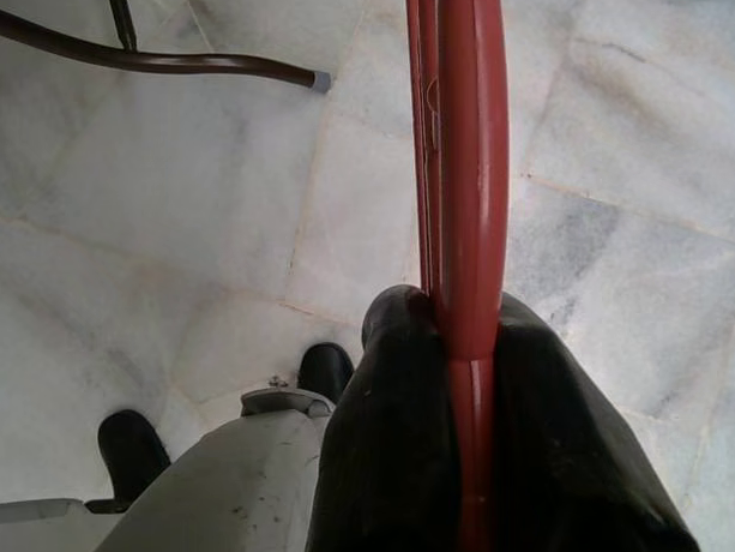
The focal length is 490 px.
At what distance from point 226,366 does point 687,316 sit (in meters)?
0.608

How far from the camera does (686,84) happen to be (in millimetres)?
647

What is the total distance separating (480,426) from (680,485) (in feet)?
2.405

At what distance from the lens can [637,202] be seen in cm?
64.2

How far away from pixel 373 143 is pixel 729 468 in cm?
62.8

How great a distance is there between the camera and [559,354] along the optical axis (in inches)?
2.61

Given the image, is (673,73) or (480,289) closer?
(480,289)

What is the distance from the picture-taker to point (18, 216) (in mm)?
632

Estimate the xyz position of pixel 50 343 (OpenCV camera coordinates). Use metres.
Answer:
(-0.405, 0.087, 0.627)

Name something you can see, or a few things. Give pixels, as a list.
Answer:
- red hanger (468, 167)

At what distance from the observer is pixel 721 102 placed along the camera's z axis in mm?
647

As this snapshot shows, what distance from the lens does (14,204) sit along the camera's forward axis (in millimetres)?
633

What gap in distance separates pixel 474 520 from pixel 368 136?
0.610 metres

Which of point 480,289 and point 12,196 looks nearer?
point 480,289

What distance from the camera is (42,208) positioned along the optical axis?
0.633 metres

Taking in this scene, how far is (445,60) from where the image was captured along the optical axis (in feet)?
0.217

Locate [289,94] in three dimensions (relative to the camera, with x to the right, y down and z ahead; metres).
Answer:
(-0.102, -0.238, 0.638)
